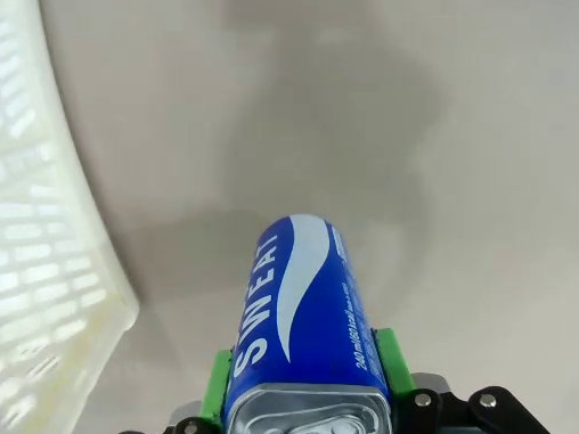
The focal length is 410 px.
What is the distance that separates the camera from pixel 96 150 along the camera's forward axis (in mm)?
238

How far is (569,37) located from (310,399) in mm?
280

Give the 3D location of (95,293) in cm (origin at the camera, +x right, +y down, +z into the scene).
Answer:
(-11.4, 4.4, 22.2)

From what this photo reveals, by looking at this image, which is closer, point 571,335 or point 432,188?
point 432,188

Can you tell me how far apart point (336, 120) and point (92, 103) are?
0.487 feet

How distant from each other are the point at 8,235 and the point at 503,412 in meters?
0.20

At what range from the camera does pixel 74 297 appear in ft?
0.66

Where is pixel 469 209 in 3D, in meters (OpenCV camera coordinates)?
(0.120, -0.006, 0.260)

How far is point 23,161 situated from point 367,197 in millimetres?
201

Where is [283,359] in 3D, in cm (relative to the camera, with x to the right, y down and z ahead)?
(-0.2, 3.7, 10.4)

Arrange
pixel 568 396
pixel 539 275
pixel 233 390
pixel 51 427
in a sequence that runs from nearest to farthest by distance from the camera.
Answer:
pixel 233 390, pixel 51 427, pixel 539 275, pixel 568 396

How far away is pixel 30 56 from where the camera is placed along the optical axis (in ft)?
0.65

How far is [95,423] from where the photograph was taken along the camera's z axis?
316 millimetres

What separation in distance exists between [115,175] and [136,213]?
2.8cm

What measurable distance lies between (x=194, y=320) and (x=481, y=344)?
0.23 metres

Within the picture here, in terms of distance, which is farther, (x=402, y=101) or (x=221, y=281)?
(x=221, y=281)

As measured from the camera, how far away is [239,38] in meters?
0.22

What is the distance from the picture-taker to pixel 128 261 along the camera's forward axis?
0.27m

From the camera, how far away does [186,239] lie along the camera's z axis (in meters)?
0.26

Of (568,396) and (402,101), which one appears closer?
(402,101)

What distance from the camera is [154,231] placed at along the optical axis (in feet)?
0.85

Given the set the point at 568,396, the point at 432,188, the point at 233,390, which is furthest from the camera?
the point at 568,396

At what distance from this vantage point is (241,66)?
22.5 centimetres
